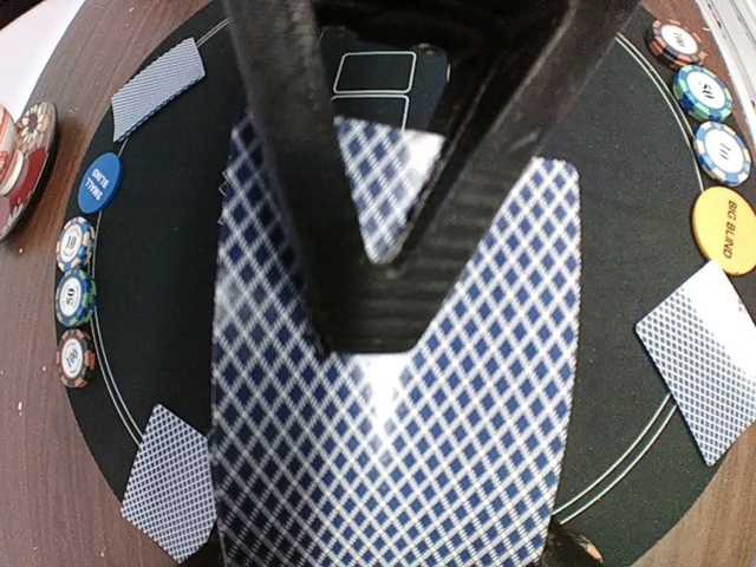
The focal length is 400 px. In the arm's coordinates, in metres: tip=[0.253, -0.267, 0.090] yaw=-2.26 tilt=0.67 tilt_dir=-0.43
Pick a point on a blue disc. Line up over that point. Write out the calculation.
Blue disc: at (100, 183)
Where the gripper would land: (392, 501)
Error right in the image ~ -0.230 m
Error up in the image ~ 0.159 m
Image right, in the arm's axes = (cos(yaw), sin(yaw)) = (cos(-2.26), sin(-2.26)) = (-0.636, -0.772)
Image up, in the arm's axes = (-sin(yaw), cos(yaw)) = (0.772, -0.636)
Move = error right * image right + error up * image up = -0.230 * (-0.636, -0.772) + 0.159 * (0.772, -0.636) = (0.269, 0.076) m
Target = tip + move = (0.253, -0.267) + (0.269, 0.076) = (0.522, -0.191) m
Distance to move = sqrt(0.269**2 + 0.076**2) = 0.280 m
Lined up already (within 0.02 m)? 0.280 >= 0.02, so no
